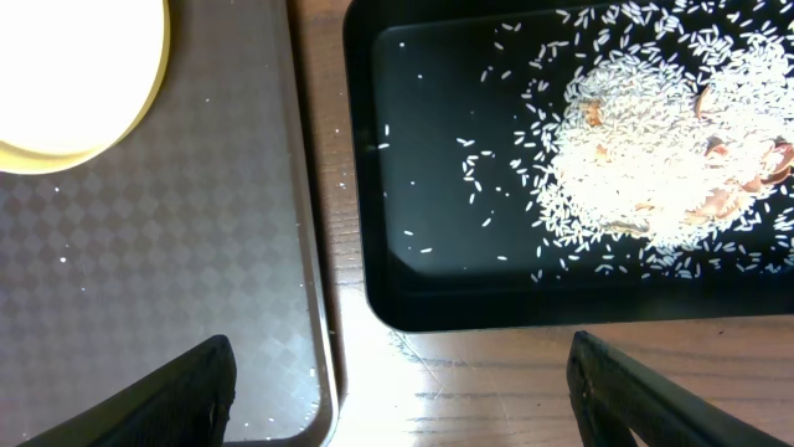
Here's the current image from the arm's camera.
Input: Would moving the gripper 0.4 m in its pointing direction leave it still before the yellow plate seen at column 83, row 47? Answer yes or no.
Output: No.
Input: depth from camera for the black tray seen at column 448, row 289
Answer in m.
Output: 0.260 m.
Input: Which side of the fingers is the yellow plate on, and how far over? Answer in m.
Output: Left: 0.200 m.
Input: Where does the black tray sit, left or right, with respect to the gripper?
Output: Right.
Input: Tell me the up/down offset of the yellow plate relative to the end effector's line of sight in the wrist image. Answer in m.
Output: Up: 0.066 m.
